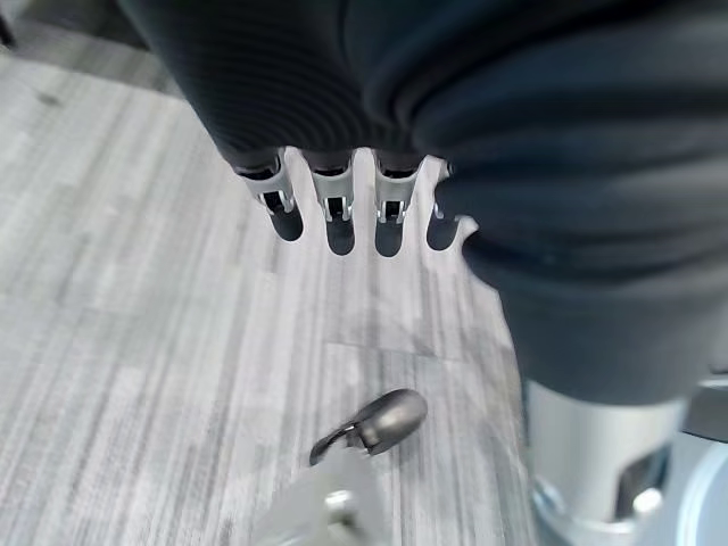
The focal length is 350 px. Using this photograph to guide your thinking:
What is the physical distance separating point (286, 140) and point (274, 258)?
582mm

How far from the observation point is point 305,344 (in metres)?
0.579

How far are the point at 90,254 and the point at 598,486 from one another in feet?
2.194

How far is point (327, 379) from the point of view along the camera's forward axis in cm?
56.3

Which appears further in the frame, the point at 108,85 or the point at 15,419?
the point at 108,85

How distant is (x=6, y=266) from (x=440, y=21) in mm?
683

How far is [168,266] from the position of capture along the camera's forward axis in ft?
1.866

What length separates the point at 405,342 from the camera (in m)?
0.636

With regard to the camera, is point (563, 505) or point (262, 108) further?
point (563, 505)

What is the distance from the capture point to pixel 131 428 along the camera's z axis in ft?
1.488

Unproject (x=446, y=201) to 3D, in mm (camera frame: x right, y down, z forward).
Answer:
(15, -19, 73)

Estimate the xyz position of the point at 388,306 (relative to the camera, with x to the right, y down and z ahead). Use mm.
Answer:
(29, 22, 663)

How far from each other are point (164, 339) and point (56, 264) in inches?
7.50

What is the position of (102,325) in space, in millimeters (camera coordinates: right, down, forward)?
(-376, 43, 497)

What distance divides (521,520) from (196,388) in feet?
1.723

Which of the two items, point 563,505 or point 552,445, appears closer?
point 552,445

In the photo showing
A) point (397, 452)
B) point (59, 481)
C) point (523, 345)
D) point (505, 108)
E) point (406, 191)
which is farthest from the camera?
point (397, 452)

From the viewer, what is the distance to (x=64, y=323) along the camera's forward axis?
1.584 feet

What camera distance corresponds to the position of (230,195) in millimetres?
674

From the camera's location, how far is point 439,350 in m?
0.649

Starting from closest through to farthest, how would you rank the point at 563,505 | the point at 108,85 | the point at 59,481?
the point at 563,505, the point at 59,481, the point at 108,85

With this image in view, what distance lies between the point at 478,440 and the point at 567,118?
0.623m

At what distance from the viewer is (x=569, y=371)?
0.073m
